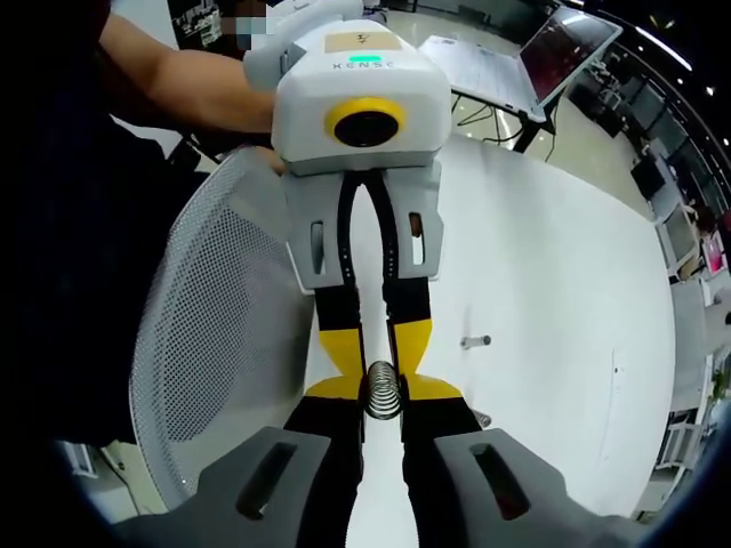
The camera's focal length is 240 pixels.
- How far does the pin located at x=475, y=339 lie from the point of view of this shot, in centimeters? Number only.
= 25.8
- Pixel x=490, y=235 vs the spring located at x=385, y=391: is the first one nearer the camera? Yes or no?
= no
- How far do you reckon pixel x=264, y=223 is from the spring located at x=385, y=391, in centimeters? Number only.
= 21.6
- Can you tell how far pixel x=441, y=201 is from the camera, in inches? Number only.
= 14.4
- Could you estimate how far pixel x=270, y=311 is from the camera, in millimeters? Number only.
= 264
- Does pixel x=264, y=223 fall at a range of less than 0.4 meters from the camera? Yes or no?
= yes
